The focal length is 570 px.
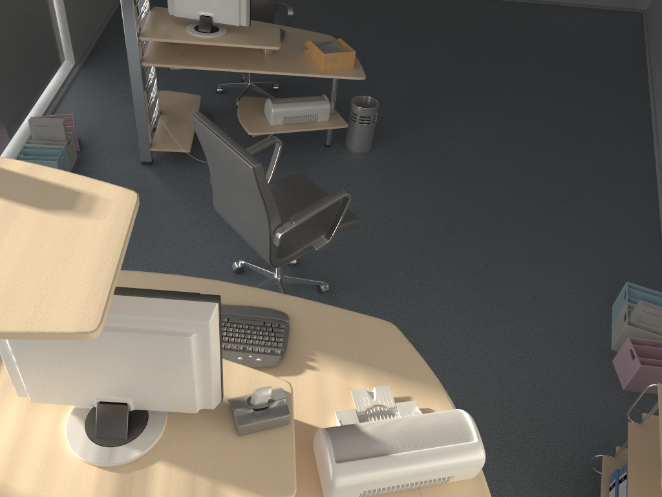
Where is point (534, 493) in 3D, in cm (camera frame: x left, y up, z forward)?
(-85, -102, 240)

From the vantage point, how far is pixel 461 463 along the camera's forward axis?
1518 millimetres

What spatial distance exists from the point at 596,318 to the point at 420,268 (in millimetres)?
1023

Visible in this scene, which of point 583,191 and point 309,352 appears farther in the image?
point 583,191

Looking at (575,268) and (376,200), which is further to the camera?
(376,200)

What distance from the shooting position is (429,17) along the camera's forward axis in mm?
7016

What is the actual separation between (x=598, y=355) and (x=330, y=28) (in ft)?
15.5

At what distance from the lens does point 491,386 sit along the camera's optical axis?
2.80 m

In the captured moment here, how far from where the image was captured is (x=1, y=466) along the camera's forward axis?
1354 millimetres

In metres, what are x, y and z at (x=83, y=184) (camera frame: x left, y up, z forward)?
(0.54, 0.14, 1.26)

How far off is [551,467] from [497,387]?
0.44 m

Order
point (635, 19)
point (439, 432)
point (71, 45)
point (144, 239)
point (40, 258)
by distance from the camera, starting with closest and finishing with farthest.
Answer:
point (40, 258)
point (439, 432)
point (144, 239)
point (71, 45)
point (635, 19)

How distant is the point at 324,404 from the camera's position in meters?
1.76

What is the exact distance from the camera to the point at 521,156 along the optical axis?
4586mm

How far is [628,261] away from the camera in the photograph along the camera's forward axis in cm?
368

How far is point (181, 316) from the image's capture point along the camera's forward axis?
1252 mm

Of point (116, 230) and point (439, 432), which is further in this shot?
point (439, 432)

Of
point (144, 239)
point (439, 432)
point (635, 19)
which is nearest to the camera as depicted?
point (439, 432)

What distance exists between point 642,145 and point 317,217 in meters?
3.58

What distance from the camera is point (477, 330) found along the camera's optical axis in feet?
10.1

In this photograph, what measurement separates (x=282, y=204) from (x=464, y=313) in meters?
1.17

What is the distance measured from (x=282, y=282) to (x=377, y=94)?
8.91ft

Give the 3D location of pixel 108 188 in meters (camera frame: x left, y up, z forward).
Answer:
(0.49, 0.13, 1.25)
